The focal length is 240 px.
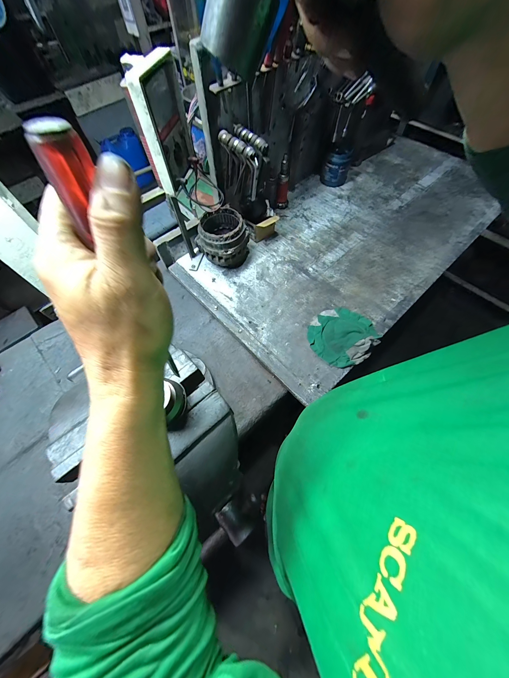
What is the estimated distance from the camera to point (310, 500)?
235 millimetres

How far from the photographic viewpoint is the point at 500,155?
0.742 ft

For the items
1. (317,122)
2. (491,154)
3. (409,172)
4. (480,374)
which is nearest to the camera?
(480,374)

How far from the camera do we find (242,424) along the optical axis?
0.545m

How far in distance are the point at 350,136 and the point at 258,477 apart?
56.27 inches

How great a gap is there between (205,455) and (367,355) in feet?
1.491

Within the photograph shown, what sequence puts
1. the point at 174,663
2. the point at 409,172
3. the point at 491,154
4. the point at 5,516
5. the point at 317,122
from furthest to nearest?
the point at 409,172 → the point at 317,122 → the point at 5,516 → the point at 491,154 → the point at 174,663

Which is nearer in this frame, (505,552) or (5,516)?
(505,552)

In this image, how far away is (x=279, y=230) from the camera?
78.8 centimetres

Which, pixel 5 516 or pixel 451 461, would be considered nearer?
pixel 451 461

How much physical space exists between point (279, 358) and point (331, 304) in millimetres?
216

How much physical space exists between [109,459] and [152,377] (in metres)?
0.053

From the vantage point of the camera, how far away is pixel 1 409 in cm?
58.2

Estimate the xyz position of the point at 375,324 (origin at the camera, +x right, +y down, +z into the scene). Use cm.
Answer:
(31.2, -3.7, 62.4)

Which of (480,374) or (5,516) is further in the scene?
(5,516)

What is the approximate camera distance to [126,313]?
0.134 meters

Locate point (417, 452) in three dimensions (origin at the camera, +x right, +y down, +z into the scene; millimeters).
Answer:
(133, 93, 198)

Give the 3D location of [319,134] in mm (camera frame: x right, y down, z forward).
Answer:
(219, -686, 810)

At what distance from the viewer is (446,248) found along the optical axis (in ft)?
2.406

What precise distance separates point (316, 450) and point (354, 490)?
0.256 ft

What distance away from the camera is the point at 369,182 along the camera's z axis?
2.890 feet

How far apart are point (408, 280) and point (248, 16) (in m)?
0.722

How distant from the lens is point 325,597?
170 millimetres
